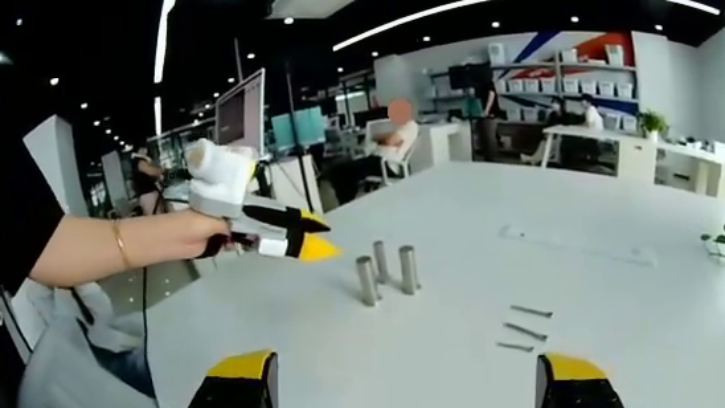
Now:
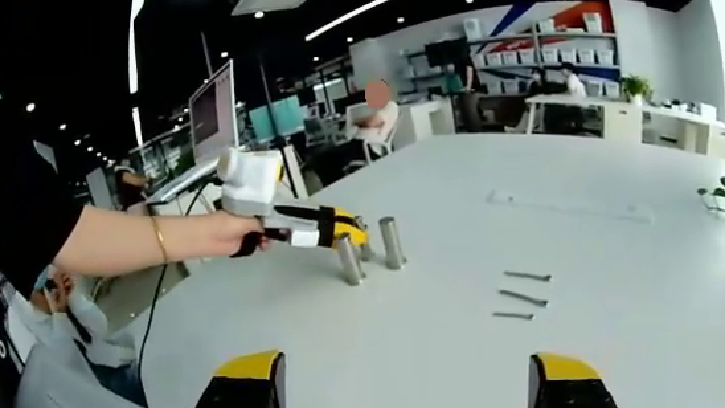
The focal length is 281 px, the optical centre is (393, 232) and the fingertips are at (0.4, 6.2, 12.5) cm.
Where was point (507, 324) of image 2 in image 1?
[510, 355]
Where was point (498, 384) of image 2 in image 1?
out of view
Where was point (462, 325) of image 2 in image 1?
[468, 352]
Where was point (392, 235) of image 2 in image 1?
[410, 262]
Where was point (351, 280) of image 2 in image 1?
[367, 301]
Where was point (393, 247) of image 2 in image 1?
[410, 273]
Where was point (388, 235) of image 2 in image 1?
[406, 262]
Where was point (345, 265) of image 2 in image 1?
[364, 287]
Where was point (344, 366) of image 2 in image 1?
[355, 380]
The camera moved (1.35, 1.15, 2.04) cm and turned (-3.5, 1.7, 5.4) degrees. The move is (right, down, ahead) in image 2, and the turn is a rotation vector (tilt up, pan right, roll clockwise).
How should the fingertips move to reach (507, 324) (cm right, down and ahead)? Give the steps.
Match in image 1: (510, 355)
Lens distortion: too large to triangulate
Depth: about 23.3 cm
Right of the camera: about 10.4 cm
Down from the camera: about 8.4 cm
From the fingertips = (right, down, depth) - fingertips = (10.4, 8.4, 23.3) - (0.4, 6.2, 12.5) = (10.0, 2.2, 10.8) cm
If I closed now, would that point be between the fingertips? no
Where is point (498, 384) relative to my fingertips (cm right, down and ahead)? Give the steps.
Match in image 1: out of view, so can't triangulate
Depth: about 18.2 cm
Right of the camera: about 8.0 cm
Down from the camera: about 11.6 cm
From the fingertips = (right, down, depth) - fingertips = (8.0, 11.6, 18.2) - (0.4, 6.2, 12.5) = (7.6, 5.4, 5.7) cm
If I closed now, would that point be between the fingertips? no
